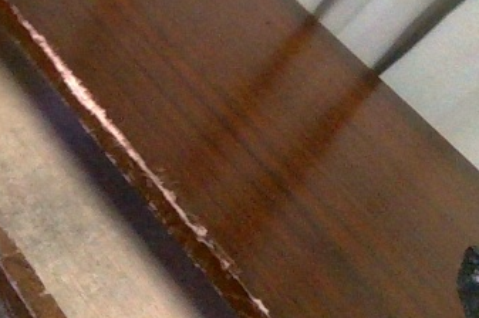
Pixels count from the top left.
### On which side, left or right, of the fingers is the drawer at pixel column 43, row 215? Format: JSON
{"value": "left"}

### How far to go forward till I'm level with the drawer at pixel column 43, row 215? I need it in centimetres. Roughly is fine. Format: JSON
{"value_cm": 16}

